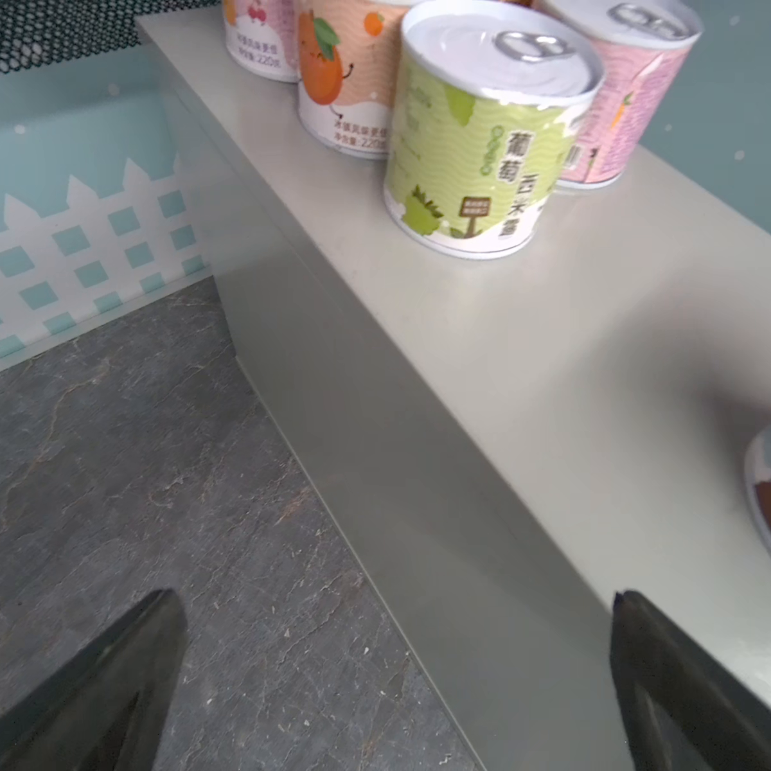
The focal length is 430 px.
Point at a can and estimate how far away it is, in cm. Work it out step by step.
Position in the image: (498, 73)
Endpoints: (393, 119), (573, 139)
Span in pixels = √((573 - 393)² + (139 - 119)²) = 181 px
True span ≈ 6.7 cm
Depth = focal length × true span / span in pixels = 430 × 6.7 / 181 = 15.9 cm
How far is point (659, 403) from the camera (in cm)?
15.8
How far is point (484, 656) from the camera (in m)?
0.234
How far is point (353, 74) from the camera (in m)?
0.185
